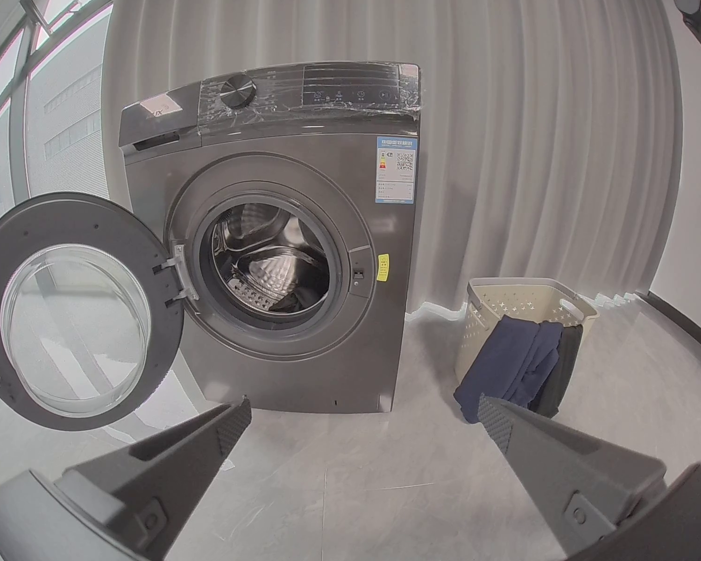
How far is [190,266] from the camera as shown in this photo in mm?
472

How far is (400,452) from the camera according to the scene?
0.557 m

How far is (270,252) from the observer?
0.756 m

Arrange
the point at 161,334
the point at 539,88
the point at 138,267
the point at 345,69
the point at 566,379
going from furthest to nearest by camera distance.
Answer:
the point at 539,88
the point at 566,379
the point at 161,334
the point at 138,267
the point at 345,69

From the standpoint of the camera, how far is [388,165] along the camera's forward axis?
1.219 ft

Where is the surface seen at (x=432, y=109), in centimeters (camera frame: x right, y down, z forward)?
(29.2, -62.5, 73.7)

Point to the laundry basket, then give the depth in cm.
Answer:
(525, 301), 72.7 cm

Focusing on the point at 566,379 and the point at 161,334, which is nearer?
the point at 161,334

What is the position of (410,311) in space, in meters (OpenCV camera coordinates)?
(0.284, 0.149, 1.128)

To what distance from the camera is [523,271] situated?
1049 mm

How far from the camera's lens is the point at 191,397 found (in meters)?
0.693

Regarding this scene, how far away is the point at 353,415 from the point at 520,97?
1.332m

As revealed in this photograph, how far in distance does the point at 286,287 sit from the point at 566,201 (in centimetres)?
133.8

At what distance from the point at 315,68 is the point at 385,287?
408mm

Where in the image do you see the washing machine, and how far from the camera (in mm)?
(286, 230), 706 mm

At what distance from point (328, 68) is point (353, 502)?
0.865 m

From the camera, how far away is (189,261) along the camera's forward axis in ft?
1.532

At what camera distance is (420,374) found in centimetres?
81.0

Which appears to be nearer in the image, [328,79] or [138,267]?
[328,79]

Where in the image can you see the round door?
(69, 309)
